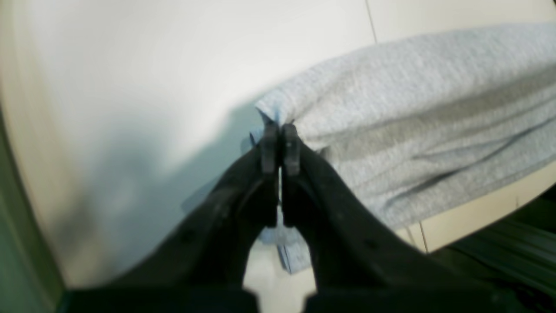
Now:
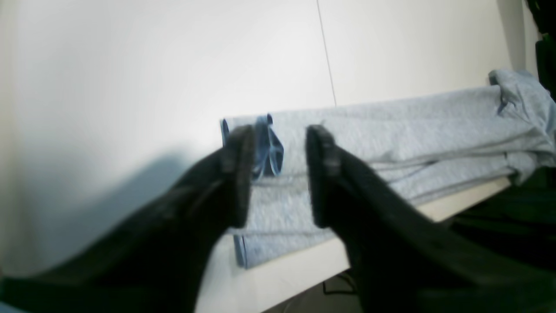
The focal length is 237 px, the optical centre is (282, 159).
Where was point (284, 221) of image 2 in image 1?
hidden
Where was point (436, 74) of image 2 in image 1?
[526, 14]
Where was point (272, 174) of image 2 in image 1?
hidden
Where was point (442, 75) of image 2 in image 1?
[536, 13]
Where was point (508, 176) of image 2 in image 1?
out of view
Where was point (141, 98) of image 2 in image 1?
[163, 118]
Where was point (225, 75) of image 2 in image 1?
[245, 74]
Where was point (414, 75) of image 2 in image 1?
[492, 22]
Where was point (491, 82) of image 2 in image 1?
out of view
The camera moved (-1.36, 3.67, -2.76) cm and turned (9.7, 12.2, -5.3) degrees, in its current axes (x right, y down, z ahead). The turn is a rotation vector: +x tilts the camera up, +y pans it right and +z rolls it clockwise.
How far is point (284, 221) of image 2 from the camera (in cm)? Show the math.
Same point in image 1: hidden, so can't triangulate
Depth by eye: about 23.3 cm
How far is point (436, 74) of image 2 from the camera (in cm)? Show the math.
Same point in image 1: (526, 14)
Lens distortion: too large to triangulate
Depth by eye: about 32.8 cm
